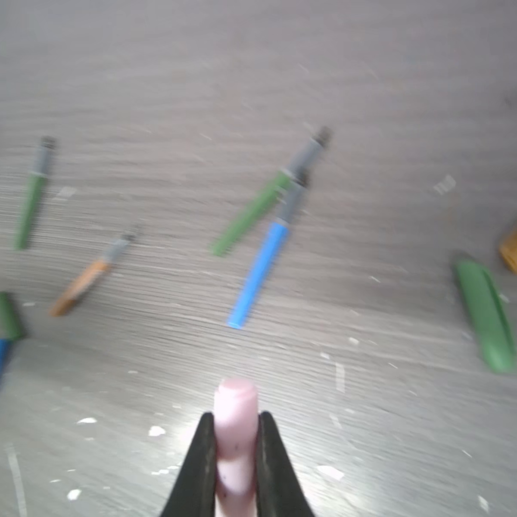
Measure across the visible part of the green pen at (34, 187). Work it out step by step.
Actual size ≈ 12.6 cm
Endpoints: (17, 249), (49, 137)
Apparent size = √((49 − 17)² + (249 − 137)²) = 116 px
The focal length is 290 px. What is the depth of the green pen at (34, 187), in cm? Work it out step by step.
Depth = focal length × actual size ÷ apparent size = 290 × 12.6 ÷ 116 = 31.5 cm
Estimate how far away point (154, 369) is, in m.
0.251
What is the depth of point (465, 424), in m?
0.170
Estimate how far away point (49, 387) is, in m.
0.291
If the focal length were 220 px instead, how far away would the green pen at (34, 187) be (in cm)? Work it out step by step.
Depth = focal length × actual size ÷ apparent size = 220 × 12.6 ÷ 116 = 23.9 cm
